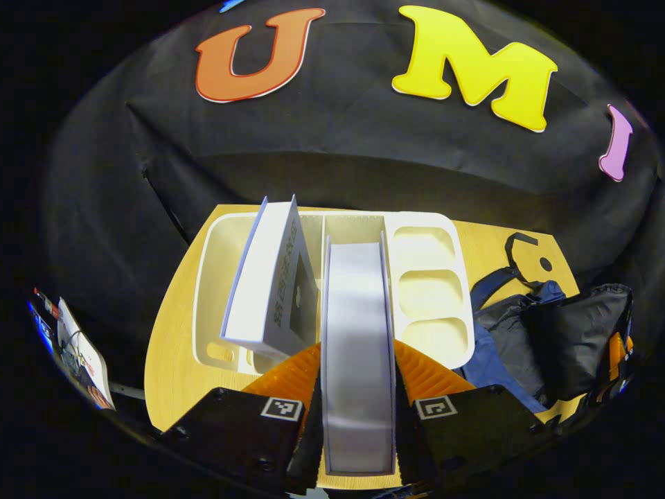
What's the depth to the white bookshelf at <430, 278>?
~0.260 metres.
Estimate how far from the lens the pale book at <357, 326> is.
~0.122 metres.
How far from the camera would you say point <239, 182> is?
~0.527 metres.
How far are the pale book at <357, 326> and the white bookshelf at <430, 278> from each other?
~0.178 metres.
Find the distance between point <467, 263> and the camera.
~0.433 metres.
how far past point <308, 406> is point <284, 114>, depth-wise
~0.292 metres.
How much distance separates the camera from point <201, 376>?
~0.298 metres.
